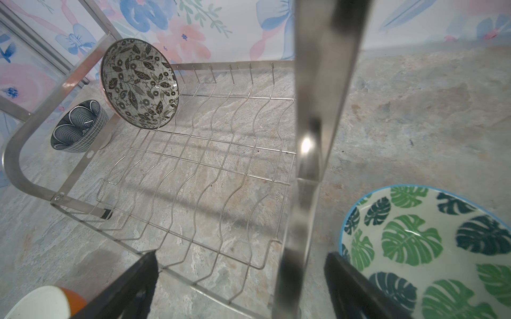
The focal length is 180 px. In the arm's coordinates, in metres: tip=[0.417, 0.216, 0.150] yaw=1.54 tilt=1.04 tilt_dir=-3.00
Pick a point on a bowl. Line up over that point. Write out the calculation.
Bowl: pixel (428, 246)
Spot straight below the gripper: (271, 268)
Offset right in the image: about 0.152 m
Offset up in the image: about 0.015 m
Image right, in the arm's axes = (cos(yaw), sin(yaw)) = (cos(1.54), sin(1.54)) = (0.031, 1.000)
Image up, in the arm's axes = (-sin(yaw), cos(yaw)) = (-1.000, 0.031)
Move = offset right * image right + offset up * image up = 0.152 * (0.031, 1.000) + 0.015 * (-1.000, 0.031) = (-0.010, 0.152) m
Goal = tip + move = (0.417, 0.216) + (-0.010, 0.152) = (0.407, 0.368) m
Length of the move = sqrt((-0.010)^2 + 0.152^2) = 0.152 m
Already lined up (within 0.02 m)? 0.152 >= 0.02, so no
